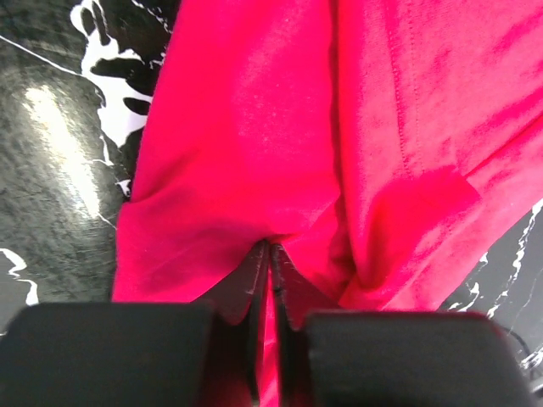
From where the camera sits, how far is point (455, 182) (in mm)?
150

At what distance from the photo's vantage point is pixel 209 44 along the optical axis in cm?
9.8

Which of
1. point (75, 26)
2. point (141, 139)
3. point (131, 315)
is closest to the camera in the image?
point (131, 315)

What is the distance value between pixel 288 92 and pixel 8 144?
88 mm

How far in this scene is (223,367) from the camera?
4.0cm

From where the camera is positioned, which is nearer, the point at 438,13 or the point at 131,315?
the point at 131,315

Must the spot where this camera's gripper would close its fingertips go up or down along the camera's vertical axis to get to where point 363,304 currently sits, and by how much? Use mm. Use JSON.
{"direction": "down", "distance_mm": 27}

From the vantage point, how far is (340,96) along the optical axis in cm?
12.0

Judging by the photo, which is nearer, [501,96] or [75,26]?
[75,26]

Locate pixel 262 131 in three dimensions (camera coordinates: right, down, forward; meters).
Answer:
(-0.004, -0.027, 0.118)

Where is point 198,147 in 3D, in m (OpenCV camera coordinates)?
(-0.026, -0.020, 0.113)

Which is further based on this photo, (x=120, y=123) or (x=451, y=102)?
(x=451, y=102)

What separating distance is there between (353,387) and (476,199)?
147 mm

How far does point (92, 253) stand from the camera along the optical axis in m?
0.125

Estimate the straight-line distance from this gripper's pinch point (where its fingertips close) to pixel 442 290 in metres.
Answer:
0.102

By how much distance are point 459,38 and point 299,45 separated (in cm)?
6.3

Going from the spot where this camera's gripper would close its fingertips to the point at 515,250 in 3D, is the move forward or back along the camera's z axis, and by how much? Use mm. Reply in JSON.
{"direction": "forward", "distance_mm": 89}

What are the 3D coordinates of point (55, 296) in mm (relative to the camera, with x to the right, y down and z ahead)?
(-86, 36, 130)

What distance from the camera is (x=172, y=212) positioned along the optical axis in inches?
4.73

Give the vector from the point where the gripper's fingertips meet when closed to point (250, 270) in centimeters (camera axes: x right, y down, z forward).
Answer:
(-0.5, 0.1, -4.5)

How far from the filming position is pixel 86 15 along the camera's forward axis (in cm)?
8.7

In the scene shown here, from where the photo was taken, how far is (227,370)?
1.75 inches

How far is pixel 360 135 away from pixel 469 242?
0.095 m

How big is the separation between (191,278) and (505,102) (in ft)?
0.511

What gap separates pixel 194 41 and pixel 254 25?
1.8 cm

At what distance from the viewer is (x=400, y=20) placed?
0.366ft

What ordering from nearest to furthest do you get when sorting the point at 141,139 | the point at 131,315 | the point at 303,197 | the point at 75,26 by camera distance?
the point at 131,315
the point at 75,26
the point at 141,139
the point at 303,197
